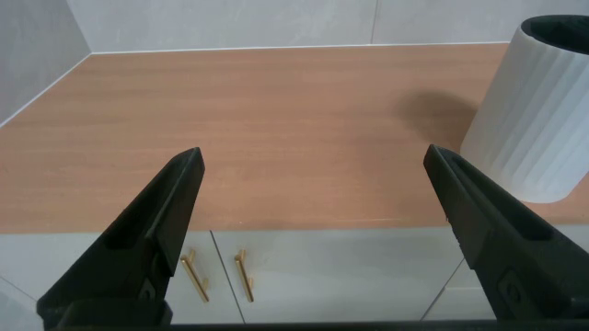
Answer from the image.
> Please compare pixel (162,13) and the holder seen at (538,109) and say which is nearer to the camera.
The holder seen at (538,109)
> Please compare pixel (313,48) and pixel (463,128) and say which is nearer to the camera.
Pixel (463,128)
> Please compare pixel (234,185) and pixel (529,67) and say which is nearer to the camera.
Pixel (529,67)
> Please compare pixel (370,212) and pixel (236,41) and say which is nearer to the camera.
Pixel (370,212)
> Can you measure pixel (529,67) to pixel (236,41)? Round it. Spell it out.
Twenty-eight inches
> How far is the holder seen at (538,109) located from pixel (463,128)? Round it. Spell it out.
Nine inches
